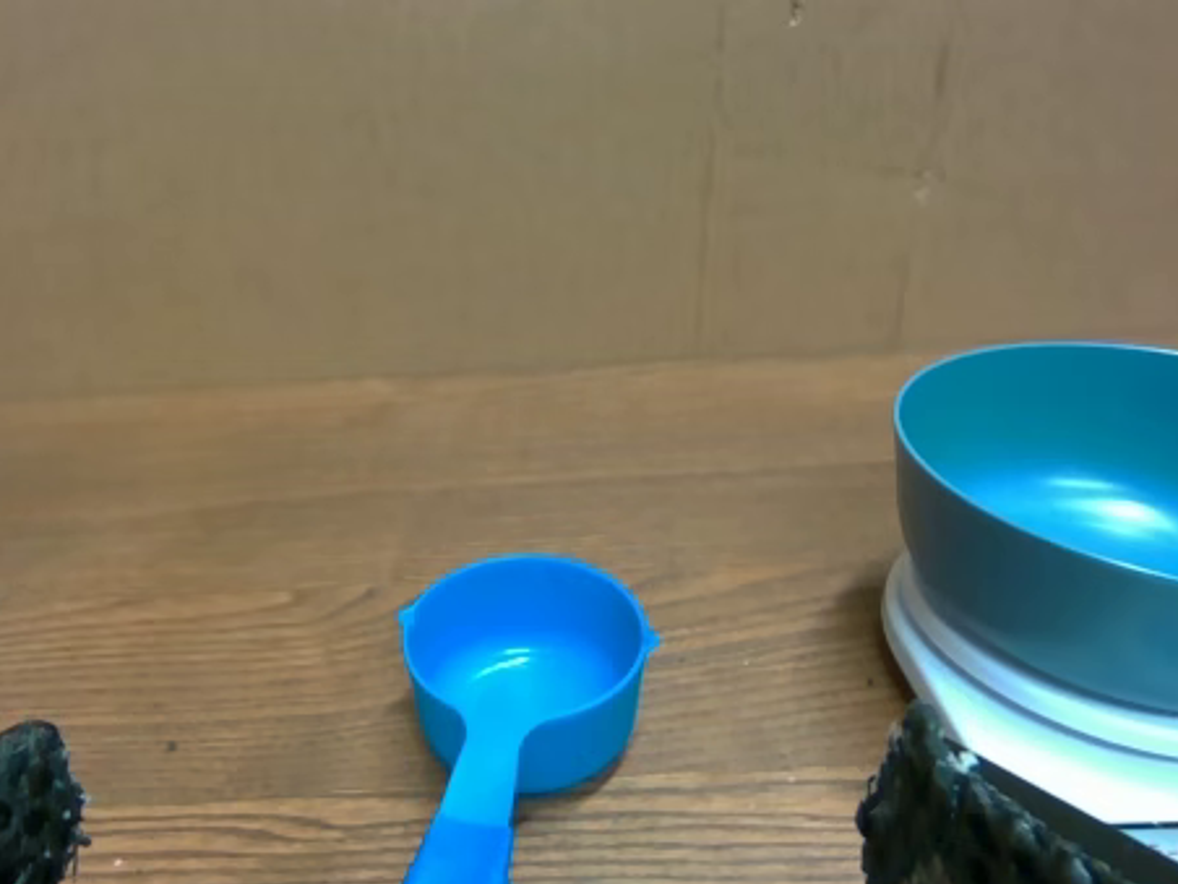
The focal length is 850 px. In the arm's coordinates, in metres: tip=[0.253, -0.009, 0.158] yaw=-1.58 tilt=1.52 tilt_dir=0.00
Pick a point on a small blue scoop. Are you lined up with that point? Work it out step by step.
Small blue scoop: at (530, 640)
Where the gripper would land if it went straight down: below the picture
Error right in the picture ≈ 0.009 m
Error up in the picture ≈ 0.200 m
Picture right, in the arm's axes = (cos(yaw), sin(yaw)) = (cos(-1.58), sin(-1.58)) = (-0.009, -1.000)
Picture up, in the arm's axes = (-sin(yaw), cos(yaw)) = (1.000, -0.009)
Move = error right × picture right + error up × picture up = 0.009 × (-0.009, -1.000) + 0.200 × (1.000, -0.009) = (0.200, -0.011) m
New position = tip + move = (0.253, -0.009) + (0.200, -0.011) = (0.453, -0.020) m
Distance to move = √(0.200² + (-0.011)²) = 0.200 m
Lined up (within 0.02 m)? 0.200 ≥ 0.02, so no
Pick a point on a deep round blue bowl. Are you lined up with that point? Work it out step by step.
Deep round blue bowl: at (1108, 465)
Where the gripper would land if it went straight down: below the picture
Error right in the picture ≈ 0.252 m
Error up in the picture ≈ 0.240 m
Picture right, in the arm's axes = (cos(yaw), sin(yaw)) = (cos(-1.58), sin(-1.58)) = (-0.009, -1.000)
Picture up, in the arm's axes = (-sin(yaw), cos(yaw)) = (1.000, -0.009)
Move = error right × picture right + error up × picture up = 0.252 × (-0.009, -1.000) + 0.240 × (1.000, -0.009) = (0.238, -0.254) m
New position = tip + move = (0.253, -0.009) + (0.238, -0.254) = (0.491, -0.263) m
Distance to move = √(0.238² + (-0.254)²) = 0.348 m
Lined up (within 0.02 m)? 0.348 ≥ 0.02, so no
